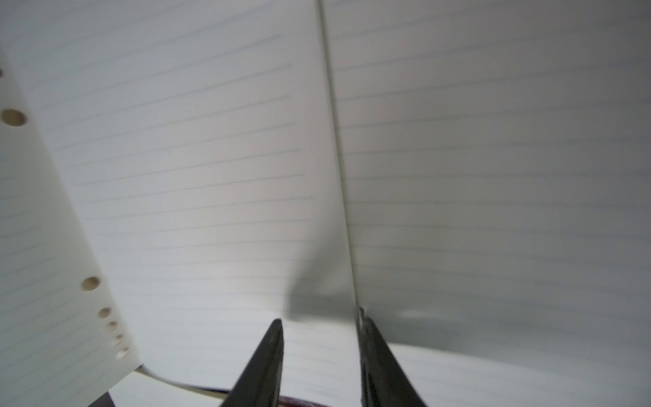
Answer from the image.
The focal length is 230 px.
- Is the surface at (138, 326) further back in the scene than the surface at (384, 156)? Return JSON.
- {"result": true}
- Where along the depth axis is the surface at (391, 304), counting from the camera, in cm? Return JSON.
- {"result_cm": 9.0}
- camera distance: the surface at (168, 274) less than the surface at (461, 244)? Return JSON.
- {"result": false}
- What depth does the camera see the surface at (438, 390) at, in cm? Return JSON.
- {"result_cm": 9.6}
